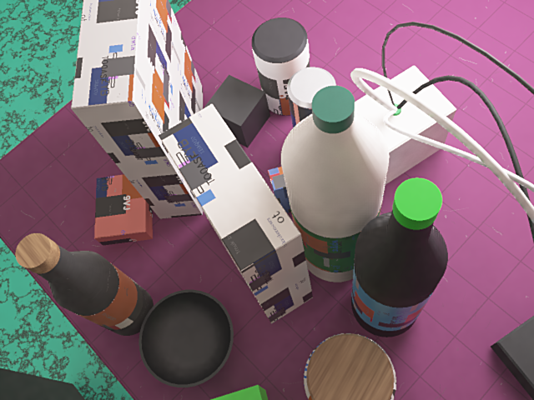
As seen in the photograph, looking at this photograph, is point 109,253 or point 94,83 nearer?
point 94,83

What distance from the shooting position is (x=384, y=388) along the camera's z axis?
1.624 ft

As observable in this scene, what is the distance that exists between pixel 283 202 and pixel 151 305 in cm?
19.7

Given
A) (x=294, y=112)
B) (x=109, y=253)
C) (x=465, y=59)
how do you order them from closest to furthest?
(x=294, y=112) → (x=109, y=253) → (x=465, y=59)

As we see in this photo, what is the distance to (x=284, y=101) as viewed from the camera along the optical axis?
2.351 feet

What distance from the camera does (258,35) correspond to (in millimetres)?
658

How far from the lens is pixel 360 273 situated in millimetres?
471

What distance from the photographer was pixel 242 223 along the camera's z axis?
0.462m

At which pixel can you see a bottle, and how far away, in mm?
(399,261), 425 mm

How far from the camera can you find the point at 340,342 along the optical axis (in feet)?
1.691

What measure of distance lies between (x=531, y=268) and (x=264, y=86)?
0.381m

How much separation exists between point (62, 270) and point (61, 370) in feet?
3.742

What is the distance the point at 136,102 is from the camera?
48.0 centimetres

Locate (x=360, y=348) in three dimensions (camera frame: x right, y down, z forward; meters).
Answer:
(0.085, 0.135, 0.511)

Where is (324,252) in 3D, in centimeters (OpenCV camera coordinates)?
(5.8, 5.3, 56.0)

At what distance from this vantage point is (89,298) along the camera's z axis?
527 millimetres

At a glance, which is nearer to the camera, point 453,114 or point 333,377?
point 333,377

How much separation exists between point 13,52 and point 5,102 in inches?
7.95
